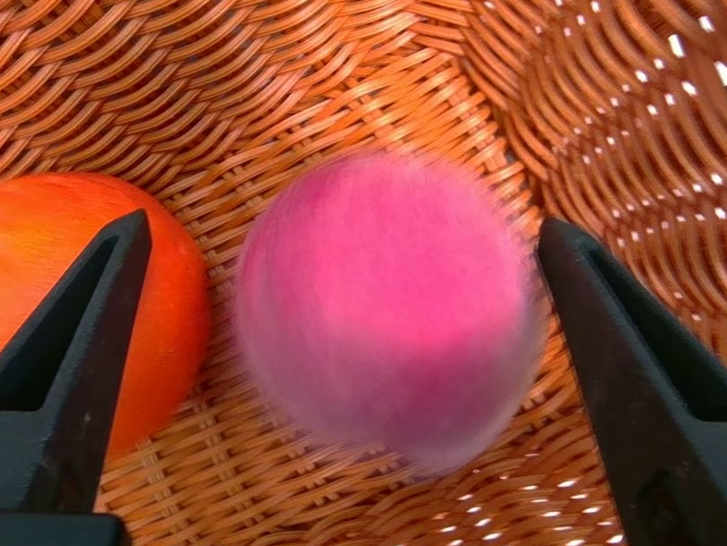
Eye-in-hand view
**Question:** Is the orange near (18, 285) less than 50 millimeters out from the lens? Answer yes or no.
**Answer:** No

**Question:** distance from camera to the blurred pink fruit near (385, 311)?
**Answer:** I'd say 121 millimeters.

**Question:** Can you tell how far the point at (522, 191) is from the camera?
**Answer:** About 174 millimeters from the camera.

